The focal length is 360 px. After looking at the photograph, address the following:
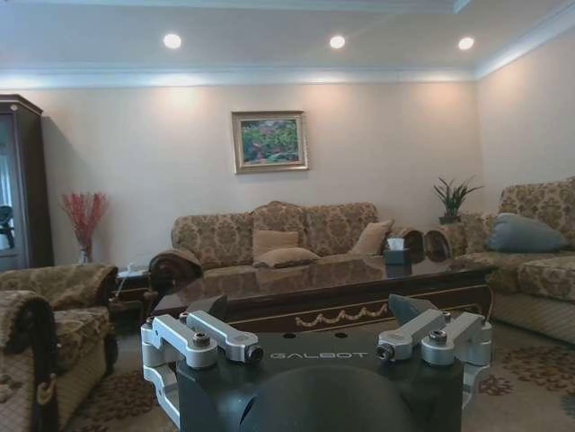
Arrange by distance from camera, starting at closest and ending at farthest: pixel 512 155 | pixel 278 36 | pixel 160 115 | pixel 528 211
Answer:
pixel 528 211
pixel 278 36
pixel 160 115
pixel 512 155

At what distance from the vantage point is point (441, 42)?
369.5cm

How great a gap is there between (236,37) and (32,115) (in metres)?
2.010

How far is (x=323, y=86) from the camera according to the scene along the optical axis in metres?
3.964

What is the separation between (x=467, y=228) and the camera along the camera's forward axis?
9.151ft

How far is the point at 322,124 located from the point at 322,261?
66.73 inches

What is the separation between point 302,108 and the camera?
3.908 m

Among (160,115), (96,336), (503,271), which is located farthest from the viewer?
(160,115)

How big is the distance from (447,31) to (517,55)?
0.916 m

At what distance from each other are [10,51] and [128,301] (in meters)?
2.511

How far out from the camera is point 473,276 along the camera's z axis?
1.830m

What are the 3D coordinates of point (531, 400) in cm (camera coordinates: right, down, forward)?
(101.8, 75.0, 147.3)

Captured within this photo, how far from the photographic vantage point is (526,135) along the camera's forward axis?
3723mm

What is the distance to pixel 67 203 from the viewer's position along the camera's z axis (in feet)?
10.538

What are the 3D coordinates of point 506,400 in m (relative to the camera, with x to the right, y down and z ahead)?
(0.919, 0.760, 1.484)

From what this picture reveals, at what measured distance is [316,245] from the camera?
3531 mm

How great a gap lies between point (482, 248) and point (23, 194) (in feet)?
12.335

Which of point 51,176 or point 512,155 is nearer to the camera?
point 51,176

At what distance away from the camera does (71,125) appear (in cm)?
344.5

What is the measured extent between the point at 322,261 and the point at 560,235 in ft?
5.562

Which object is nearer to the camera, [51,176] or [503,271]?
[503,271]

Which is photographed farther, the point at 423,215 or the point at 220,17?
the point at 423,215

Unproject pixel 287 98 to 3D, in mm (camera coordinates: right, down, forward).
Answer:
(-24, -1346, 3877)
